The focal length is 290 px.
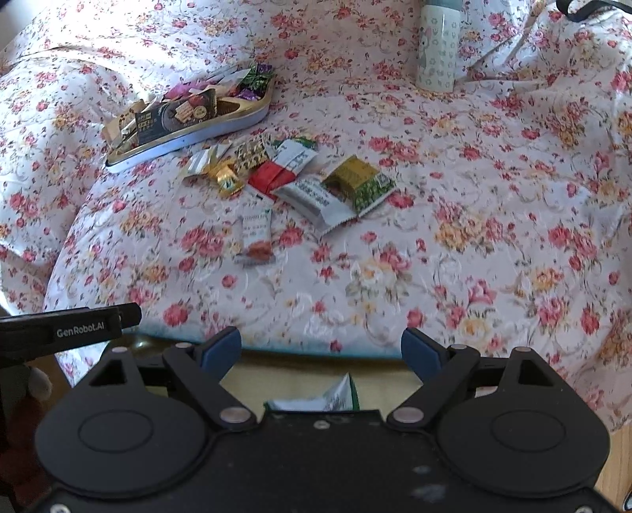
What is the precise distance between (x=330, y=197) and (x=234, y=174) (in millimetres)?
123

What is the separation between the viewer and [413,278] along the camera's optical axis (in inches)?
9.00

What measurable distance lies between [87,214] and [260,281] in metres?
0.342

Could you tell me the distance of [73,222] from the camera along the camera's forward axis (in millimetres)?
355

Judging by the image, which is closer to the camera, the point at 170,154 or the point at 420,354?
the point at 420,354

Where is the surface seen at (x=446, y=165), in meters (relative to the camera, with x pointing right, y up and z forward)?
(0.133, 0.100, 0.287)

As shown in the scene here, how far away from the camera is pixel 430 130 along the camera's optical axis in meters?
0.330

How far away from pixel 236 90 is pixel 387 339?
1.305ft

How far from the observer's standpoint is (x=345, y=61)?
45.3cm

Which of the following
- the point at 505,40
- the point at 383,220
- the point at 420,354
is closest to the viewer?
the point at 420,354

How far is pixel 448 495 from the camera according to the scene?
33 mm

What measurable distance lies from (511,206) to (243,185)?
285 millimetres

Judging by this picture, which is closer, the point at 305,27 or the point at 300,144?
the point at 300,144

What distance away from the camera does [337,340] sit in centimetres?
21.1

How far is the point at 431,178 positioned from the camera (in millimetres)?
280

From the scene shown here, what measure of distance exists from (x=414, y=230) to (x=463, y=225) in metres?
0.048

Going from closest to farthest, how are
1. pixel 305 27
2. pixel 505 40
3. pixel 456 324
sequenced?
pixel 456 324 < pixel 505 40 < pixel 305 27

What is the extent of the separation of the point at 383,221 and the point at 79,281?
1.220ft

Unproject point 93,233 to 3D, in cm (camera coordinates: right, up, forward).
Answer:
(-32.4, 3.5, 32.3)

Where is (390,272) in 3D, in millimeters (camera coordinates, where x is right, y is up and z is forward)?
(54, -11, 234)

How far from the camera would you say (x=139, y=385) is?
60 mm

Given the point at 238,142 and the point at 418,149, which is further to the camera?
the point at 238,142

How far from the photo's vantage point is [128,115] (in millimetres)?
407
